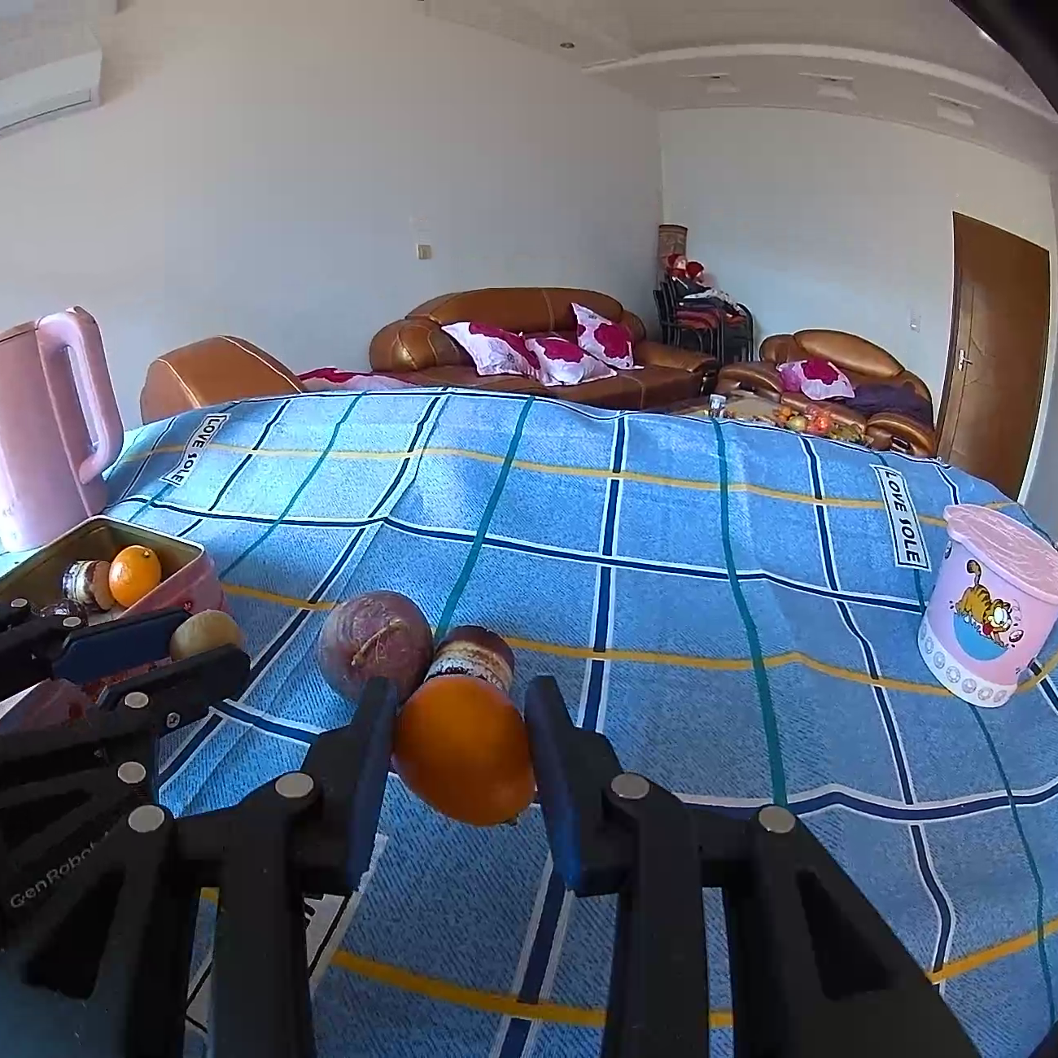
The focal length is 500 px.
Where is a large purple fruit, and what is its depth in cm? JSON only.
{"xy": [379, 633], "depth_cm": 18.3}
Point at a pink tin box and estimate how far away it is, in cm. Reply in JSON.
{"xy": [190, 578], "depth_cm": 22.2}
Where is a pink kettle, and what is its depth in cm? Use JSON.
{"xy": [36, 453], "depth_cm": 33.6}
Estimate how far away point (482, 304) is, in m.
2.51
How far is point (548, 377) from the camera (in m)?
2.28
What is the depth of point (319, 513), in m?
0.35
